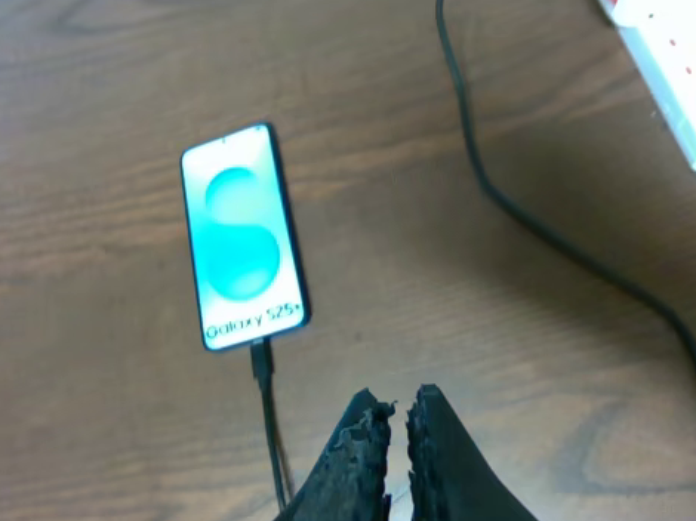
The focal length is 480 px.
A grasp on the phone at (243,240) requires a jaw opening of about 75 millimeters.
